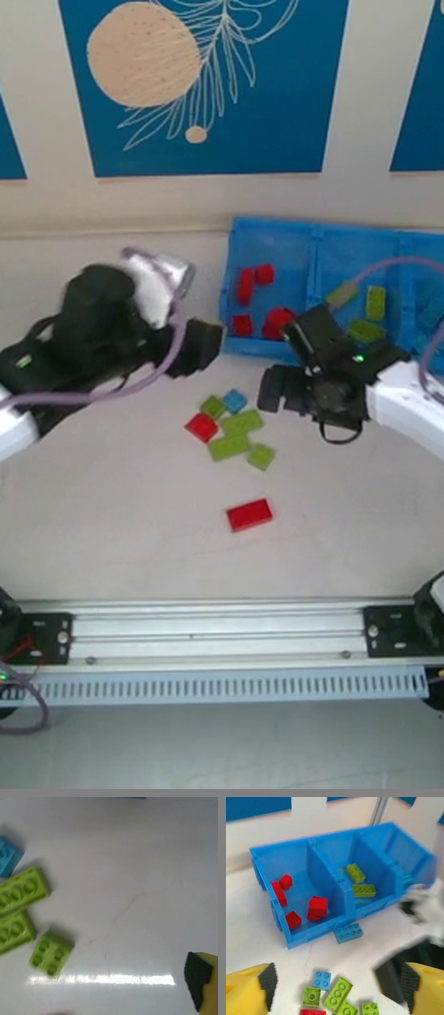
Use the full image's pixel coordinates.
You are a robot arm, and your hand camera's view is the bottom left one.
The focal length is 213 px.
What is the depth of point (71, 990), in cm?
21.4
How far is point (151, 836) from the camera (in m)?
0.185
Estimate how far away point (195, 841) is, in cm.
17.8
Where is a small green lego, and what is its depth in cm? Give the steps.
Pixel: (51, 954)
Edge pixels: (41, 970), (61, 935)
Size in pixels = sqrt((61 - 41)^2 + (970 - 935)^2) = 40 px
Actual size ≈ 3.7 cm
Depth = focal length * actual size / size in pixels = 213 * 3.7 / 40 = 19.7 cm
